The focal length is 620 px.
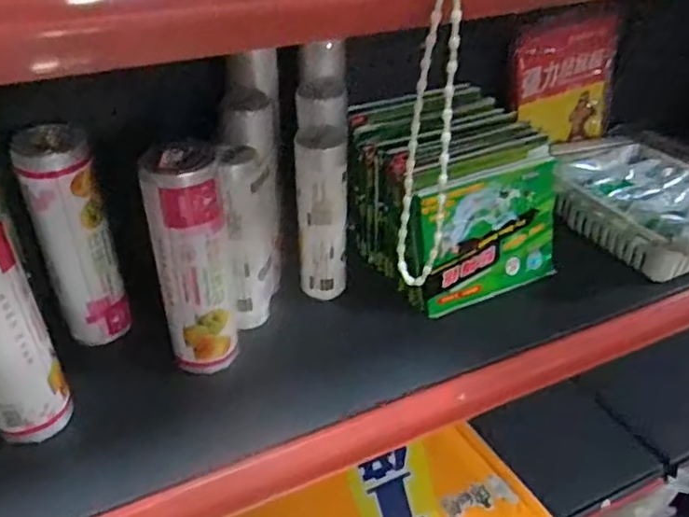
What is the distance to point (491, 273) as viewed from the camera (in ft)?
2.09

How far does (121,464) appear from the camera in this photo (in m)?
0.63

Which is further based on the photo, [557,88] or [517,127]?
[557,88]

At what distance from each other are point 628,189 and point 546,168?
0.423 feet

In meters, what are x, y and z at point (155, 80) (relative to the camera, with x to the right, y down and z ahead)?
(-0.190, -0.178, 0.615)

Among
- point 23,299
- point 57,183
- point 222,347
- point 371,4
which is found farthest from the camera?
point 222,347

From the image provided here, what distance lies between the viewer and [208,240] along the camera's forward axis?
1.571 feet

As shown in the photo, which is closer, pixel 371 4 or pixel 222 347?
pixel 371 4

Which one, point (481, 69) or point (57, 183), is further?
point (481, 69)

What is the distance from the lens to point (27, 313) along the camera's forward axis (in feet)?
1.43

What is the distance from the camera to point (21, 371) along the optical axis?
44.7 cm

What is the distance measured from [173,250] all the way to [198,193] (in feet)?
0.18

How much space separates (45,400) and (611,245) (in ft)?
1.87

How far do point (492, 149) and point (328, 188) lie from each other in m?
0.17

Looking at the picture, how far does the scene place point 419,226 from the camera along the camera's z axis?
585 millimetres

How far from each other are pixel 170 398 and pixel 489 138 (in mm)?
430

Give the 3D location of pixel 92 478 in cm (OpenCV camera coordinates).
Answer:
(-25.3, 22.1, 61.3)

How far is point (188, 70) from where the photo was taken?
0.63 m

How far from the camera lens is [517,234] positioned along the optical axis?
0.64 metres

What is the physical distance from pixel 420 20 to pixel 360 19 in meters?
0.03

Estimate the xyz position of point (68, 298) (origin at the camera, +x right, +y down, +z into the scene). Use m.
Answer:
(-0.245, 0.035, 0.540)

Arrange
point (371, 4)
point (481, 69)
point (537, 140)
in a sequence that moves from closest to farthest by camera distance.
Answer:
1. point (371, 4)
2. point (537, 140)
3. point (481, 69)

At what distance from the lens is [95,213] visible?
0.51 metres
